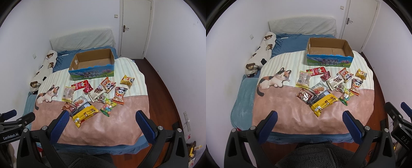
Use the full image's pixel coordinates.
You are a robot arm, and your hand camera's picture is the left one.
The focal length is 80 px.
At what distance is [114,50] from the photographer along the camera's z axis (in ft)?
5.24

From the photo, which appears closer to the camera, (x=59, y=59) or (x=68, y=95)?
(x=68, y=95)

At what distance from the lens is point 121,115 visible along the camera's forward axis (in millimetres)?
443

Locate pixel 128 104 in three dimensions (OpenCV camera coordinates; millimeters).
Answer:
(160, 110, 475)

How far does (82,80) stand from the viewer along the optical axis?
0.61 meters

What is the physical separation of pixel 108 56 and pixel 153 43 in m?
1.55

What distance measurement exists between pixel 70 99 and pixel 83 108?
0.12 meters

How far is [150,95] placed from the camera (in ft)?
4.26

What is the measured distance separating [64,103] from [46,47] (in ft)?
5.41

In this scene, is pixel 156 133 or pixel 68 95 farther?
pixel 68 95

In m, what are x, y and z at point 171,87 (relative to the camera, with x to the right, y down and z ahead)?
(1.367, 0.024, 1.162)

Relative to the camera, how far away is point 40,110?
0.47 m

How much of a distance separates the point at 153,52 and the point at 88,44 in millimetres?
1584

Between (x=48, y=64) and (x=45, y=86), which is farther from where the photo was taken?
(x=48, y=64)

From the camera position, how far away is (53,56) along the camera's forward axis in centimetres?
138.1

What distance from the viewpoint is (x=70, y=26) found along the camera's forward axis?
1259 mm

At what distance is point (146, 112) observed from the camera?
0.46 metres
